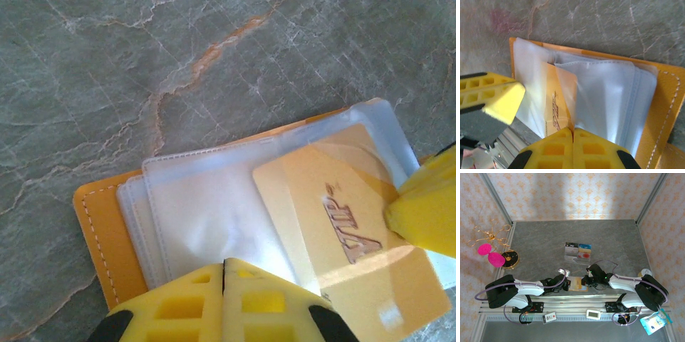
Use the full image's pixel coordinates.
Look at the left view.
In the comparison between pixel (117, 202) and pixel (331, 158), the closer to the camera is pixel (117, 202).
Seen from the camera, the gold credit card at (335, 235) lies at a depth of 111 mm.
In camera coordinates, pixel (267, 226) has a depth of 106 mm.
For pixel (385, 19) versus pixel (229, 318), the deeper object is pixel (385, 19).
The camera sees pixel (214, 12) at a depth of 132 mm.
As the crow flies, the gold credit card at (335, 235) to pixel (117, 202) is 83 mm.
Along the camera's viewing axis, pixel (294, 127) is 125 mm out.
